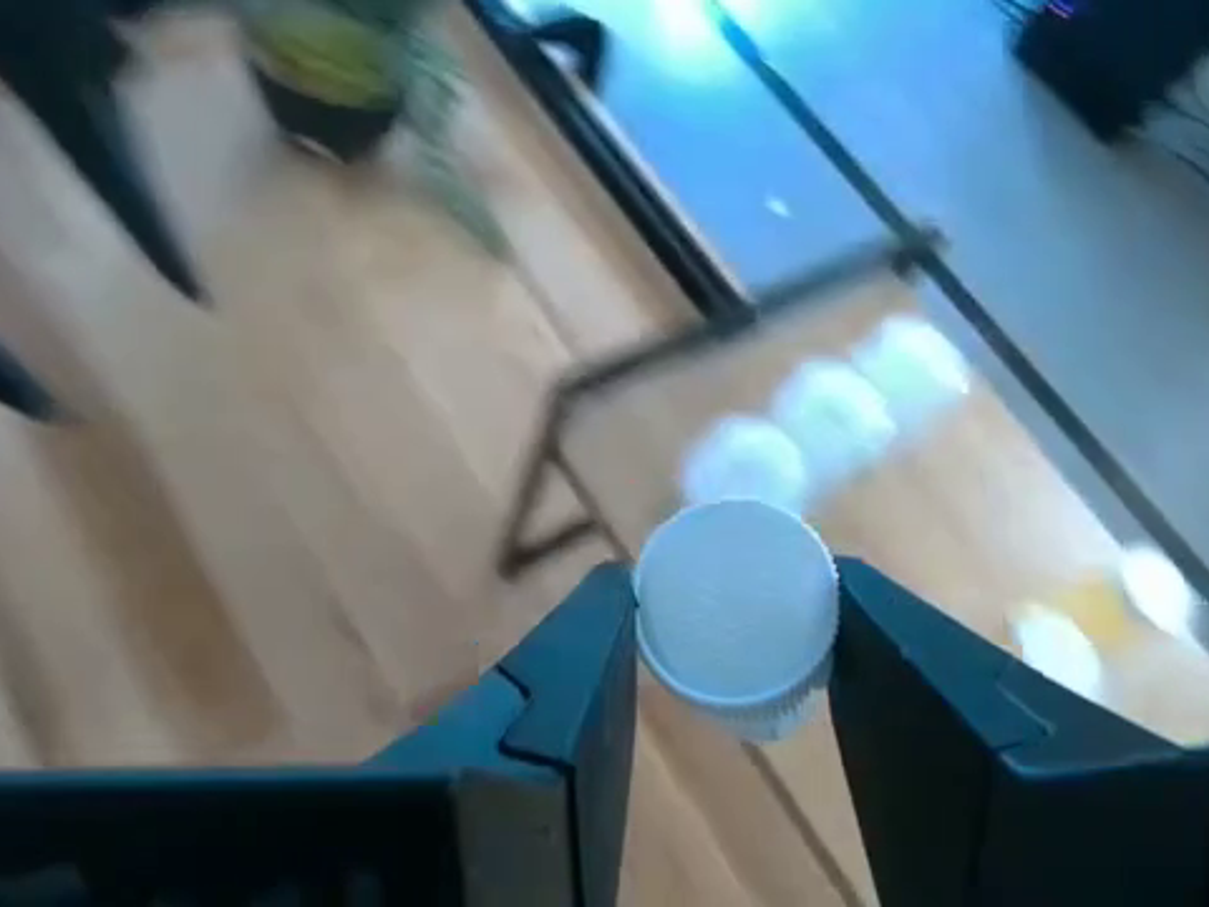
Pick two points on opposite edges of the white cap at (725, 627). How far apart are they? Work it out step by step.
Actual span ≈ 2.7 cm
Edge pixels: (679, 697), (799, 517)
Span in the image = √((799 − 679)² + (697 − 517)²) = 216 px
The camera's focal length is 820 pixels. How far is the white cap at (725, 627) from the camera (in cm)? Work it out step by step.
Depth = focal length × actual span ÷ span in the image = 820 × 2.7 ÷ 216 = 10.2 cm
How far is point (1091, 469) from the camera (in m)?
1.80
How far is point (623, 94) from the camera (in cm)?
196.0
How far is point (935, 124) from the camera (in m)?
2.27
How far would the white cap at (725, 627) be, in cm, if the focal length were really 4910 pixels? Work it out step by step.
Depth = focal length × actual span ÷ span in the image = 4910 × 2.7 ÷ 216 = 61.4 cm
